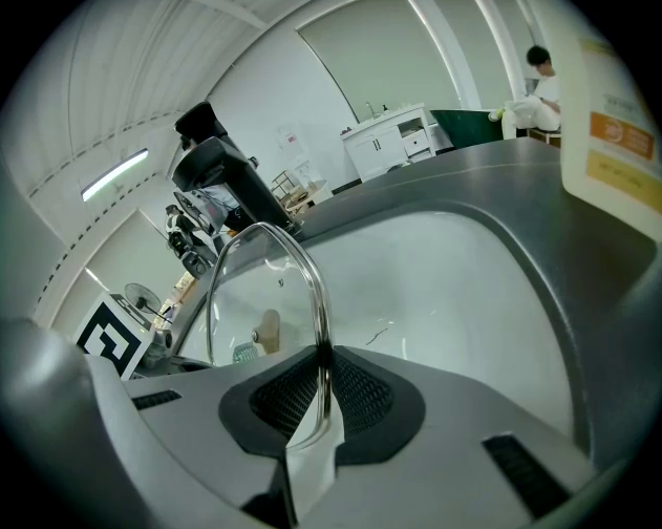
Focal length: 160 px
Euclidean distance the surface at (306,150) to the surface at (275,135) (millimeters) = 469
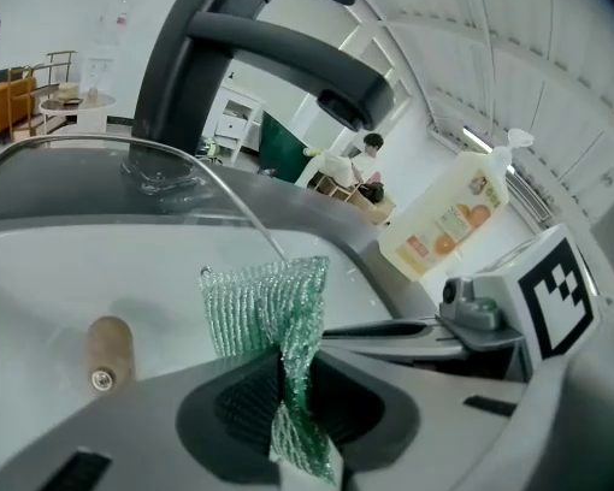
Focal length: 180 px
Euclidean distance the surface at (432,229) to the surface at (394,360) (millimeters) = 227
